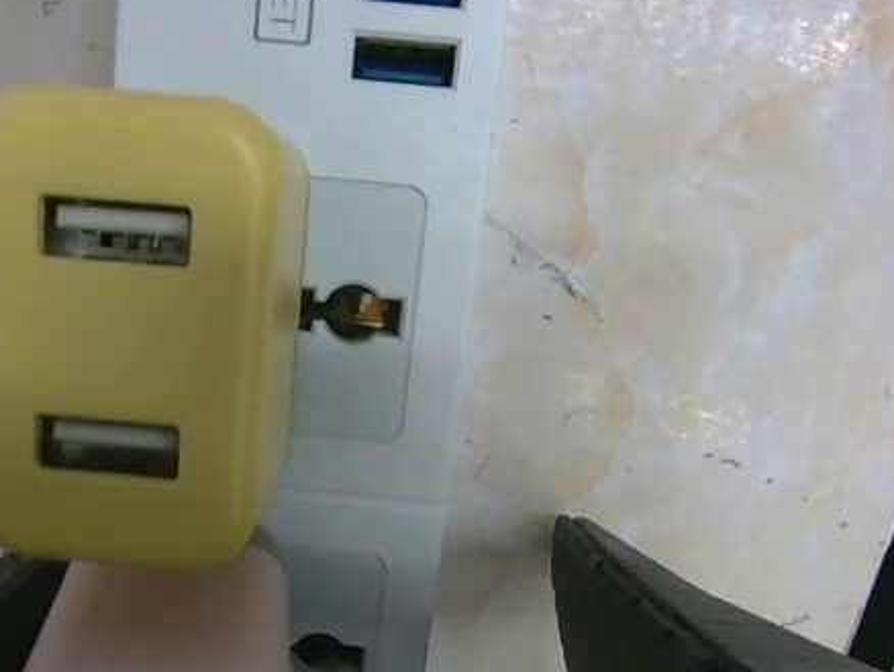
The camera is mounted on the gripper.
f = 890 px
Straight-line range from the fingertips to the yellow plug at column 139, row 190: 90 mm.
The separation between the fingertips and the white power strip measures 80 mm.
